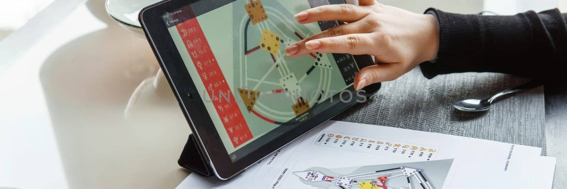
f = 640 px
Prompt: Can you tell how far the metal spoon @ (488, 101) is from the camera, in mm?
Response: 922 mm

